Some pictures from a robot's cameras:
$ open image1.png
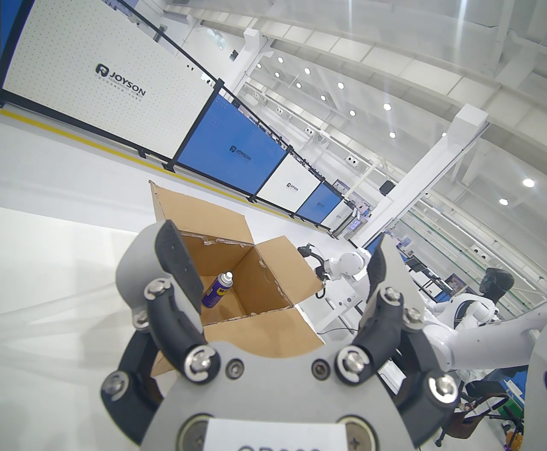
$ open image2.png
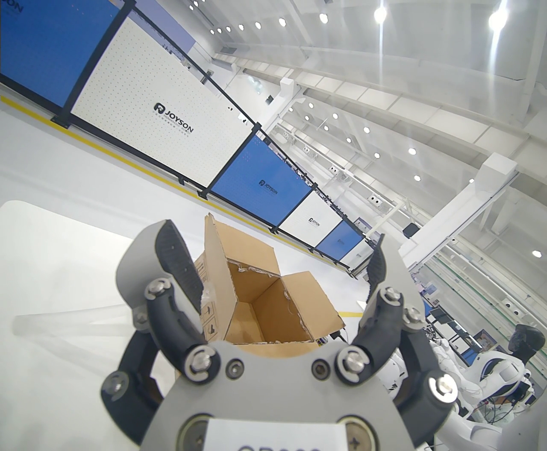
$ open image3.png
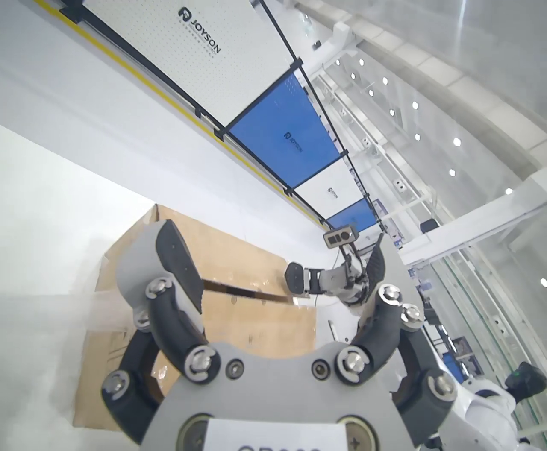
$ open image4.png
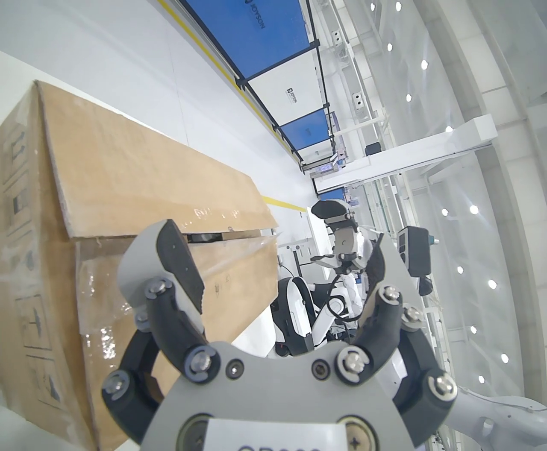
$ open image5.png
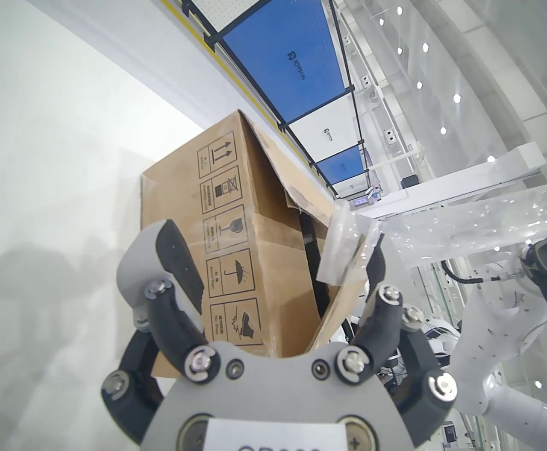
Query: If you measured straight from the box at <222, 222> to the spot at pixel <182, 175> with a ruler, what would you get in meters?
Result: 0.08
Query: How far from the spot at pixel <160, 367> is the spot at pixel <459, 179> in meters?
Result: 8.68
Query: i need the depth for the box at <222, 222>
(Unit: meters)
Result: 0.18
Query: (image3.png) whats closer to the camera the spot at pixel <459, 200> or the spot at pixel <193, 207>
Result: spot at pixel <193, 207>
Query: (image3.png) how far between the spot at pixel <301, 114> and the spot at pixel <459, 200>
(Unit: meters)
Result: 8.49
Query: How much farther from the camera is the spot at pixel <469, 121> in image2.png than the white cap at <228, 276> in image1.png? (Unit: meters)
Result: 6.33
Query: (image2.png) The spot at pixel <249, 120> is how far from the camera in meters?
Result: 2.41
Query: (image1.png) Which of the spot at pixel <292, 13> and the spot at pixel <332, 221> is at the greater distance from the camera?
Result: spot at pixel <292, 13>
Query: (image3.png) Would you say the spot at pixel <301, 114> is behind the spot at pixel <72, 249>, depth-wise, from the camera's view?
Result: yes
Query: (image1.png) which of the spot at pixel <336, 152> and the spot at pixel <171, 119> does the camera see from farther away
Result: spot at pixel <336, 152>
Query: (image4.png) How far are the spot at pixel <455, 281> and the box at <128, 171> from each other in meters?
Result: 8.77
